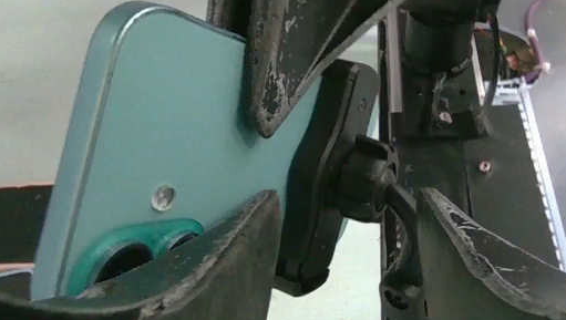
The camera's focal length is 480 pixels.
**Question:** Can you tell how far pixel (461, 27) is from the camera?
A. 146 millimetres
B. 388 millimetres
C. 238 millimetres
D. 89 millimetres
**Answer:** B

**Question:** How far does pixel (237, 124) sit from pixel (318, 30)?
A. 37 millimetres
B. 24 millimetres
**Answer:** A

**Question:** Say how far pixel (362, 112) is from pixel (503, 318).
A. 243 millimetres
B. 116 millimetres
**Answer:** B

